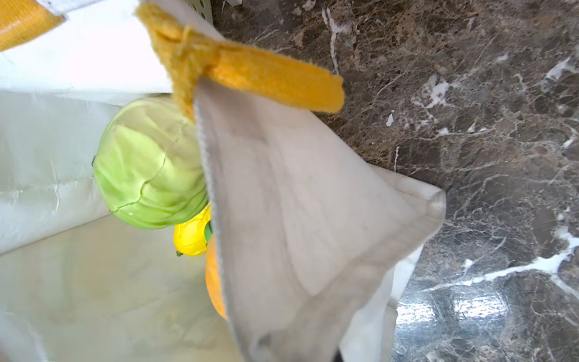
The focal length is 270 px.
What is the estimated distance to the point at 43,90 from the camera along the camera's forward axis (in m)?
0.182

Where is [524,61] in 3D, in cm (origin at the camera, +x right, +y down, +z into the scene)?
(20.0, -9.6, 21.8)

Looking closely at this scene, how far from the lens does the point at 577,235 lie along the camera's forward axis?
205mm

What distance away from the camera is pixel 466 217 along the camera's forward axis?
0.772 ft

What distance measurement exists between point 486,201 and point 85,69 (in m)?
0.302

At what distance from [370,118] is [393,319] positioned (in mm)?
182

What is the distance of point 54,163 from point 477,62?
354 mm

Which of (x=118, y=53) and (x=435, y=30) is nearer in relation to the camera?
(x=118, y=53)

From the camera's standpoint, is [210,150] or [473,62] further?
[473,62]

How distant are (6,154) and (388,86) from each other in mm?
300

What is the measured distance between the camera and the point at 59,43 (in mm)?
131

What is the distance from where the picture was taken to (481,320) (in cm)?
23.2

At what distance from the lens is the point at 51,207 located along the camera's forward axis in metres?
0.220

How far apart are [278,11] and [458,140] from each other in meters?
0.229

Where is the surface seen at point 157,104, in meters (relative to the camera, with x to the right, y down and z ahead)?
(-0.090, -0.049, 0.194)

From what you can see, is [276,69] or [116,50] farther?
[116,50]

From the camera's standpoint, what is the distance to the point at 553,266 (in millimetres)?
211

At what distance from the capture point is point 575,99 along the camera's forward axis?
20.5 cm

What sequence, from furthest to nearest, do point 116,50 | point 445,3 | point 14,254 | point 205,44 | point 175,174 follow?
point 445,3 → point 14,254 → point 175,174 → point 116,50 → point 205,44

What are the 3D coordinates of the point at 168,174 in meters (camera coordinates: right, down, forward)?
(-0.078, -0.004, 0.184)

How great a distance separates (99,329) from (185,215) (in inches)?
4.30

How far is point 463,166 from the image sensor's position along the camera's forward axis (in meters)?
0.236

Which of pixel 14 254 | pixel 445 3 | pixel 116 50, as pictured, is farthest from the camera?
pixel 445 3
